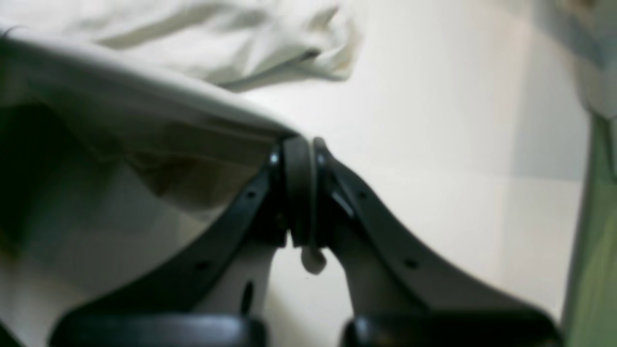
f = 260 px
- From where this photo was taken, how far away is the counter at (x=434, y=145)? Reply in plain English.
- I'd estimate 321 millimeters.
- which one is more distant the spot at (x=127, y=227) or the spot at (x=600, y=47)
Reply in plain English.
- I think the spot at (x=600, y=47).
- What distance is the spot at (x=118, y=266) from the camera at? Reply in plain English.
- It's roughly 216 millimeters from the lens.
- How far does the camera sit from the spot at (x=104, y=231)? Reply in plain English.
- Its depth is about 219 millimeters.
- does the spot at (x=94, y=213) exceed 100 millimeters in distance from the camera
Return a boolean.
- true
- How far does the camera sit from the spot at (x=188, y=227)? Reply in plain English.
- 233 millimeters from the camera.
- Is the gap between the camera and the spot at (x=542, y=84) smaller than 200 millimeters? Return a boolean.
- false
